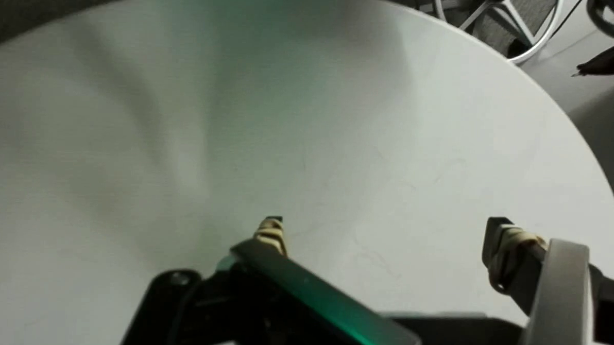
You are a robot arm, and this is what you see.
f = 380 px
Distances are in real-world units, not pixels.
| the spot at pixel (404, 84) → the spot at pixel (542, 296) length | 289 millimetres. |
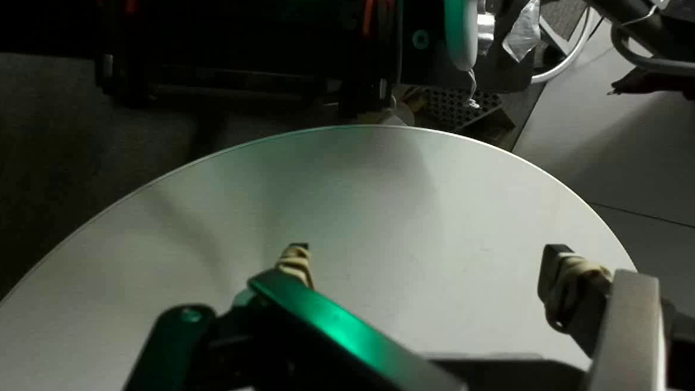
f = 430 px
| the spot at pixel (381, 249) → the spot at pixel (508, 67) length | 239 millimetres. |
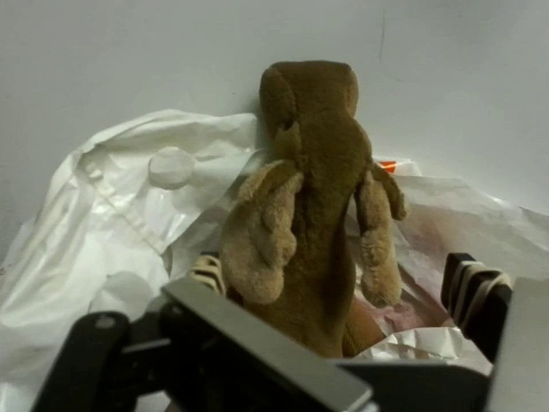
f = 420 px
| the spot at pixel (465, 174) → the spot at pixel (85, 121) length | 219 millimetres. |
